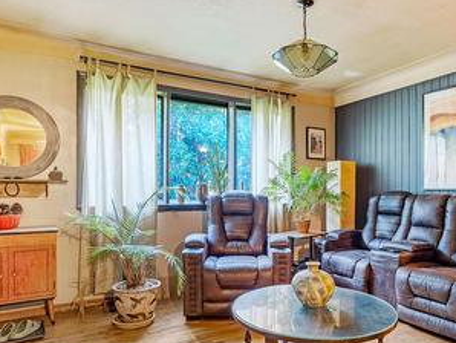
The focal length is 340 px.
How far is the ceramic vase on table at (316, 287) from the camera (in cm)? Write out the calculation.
Edges: (297, 271), (327, 303)
Physical span ~ 25.9 cm
Span in pixels = sqrt((327 - 297)**2 + (303 - 271)**2) = 44 px
Distance = focal length * physical span / span in pixels = 340 * 25.9 / 44 = 200.1 cm
